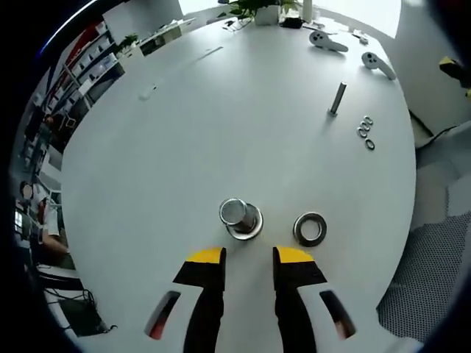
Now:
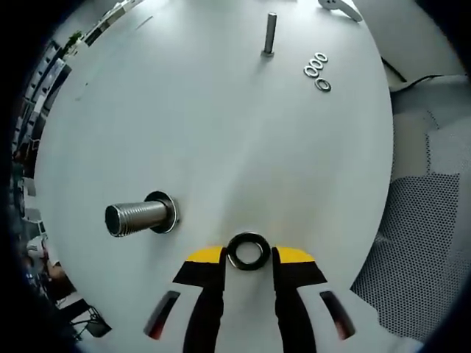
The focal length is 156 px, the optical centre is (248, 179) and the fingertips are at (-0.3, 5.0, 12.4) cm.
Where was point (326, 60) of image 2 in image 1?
[371, 122]
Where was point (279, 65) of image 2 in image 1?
[339, 124]
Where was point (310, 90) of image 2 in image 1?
[359, 148]
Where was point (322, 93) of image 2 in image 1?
[368, 150]
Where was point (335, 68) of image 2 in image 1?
[378, 129]
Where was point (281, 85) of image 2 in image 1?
[341, 141]
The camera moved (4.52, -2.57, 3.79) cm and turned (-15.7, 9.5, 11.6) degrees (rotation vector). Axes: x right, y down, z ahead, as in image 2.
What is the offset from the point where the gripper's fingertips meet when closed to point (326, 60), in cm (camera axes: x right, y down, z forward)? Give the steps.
Same point in image 1: (371, 122)
Lens distortion: too large to triangulate
Estimated depth ≈ 14.1 cm
Right of the camera ≈ 10.3 cm
Down from the camera ≈ -15.6 cm
From the fingertips = (right, down, depth) − fingertips = (10.3, -15.6, 14.1) − (-0.3, 5.0, 12.4) = (10.6, -20.6, 1.7) cm
Would closing now pinch that exact spot? no
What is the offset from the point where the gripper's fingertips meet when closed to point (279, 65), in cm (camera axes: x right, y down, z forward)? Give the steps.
Same point in image 1: (339, 124)
Lens distortion: too large to triangulate
Estimated depth ≈ 13.9 cm
Right of the camera ≈ 3.5 cm
Down from the camera ≈ -12.7 cm
From the fingertips = (right, down, depth) − fingertips = (3.5, -12.7, 13.9) − (-0.3, 5.0, 12.4) = (3.8, -17.7, 1.5) cm
Would closing now pinch that exact spot? no
